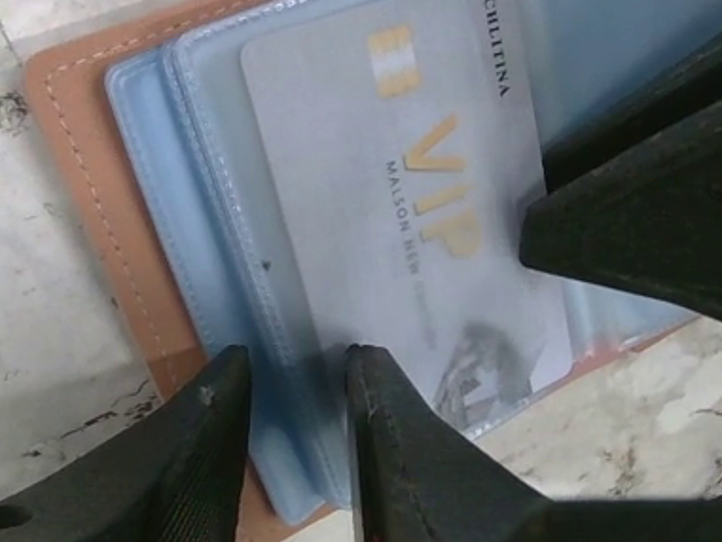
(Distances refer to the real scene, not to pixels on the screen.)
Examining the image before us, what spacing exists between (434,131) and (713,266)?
5.3 cm

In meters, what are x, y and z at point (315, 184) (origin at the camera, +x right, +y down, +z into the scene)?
(-0.008, -0.015, 0.141)

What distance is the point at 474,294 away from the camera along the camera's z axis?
0.530ft

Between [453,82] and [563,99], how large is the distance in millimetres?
27

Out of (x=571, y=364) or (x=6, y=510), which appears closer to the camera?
(x=6, y=510)

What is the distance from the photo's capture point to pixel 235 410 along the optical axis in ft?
0.402

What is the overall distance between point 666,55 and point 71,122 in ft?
0.387

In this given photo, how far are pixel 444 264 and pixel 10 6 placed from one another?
87mm

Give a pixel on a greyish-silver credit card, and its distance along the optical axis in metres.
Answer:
[408, 194], 0.149 metres

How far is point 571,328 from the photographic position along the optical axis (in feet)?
0.584

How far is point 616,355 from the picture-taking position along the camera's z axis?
193 mm

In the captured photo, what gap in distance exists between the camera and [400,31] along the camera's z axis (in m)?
0.141

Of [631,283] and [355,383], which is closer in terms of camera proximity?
[355,383]

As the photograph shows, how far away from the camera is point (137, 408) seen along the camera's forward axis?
15.1 centimetres

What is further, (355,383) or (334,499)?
(334,499)

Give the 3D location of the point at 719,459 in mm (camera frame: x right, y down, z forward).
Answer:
(96, 51, 223)

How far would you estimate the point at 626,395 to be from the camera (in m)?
0.202

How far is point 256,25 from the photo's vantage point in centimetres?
13.1
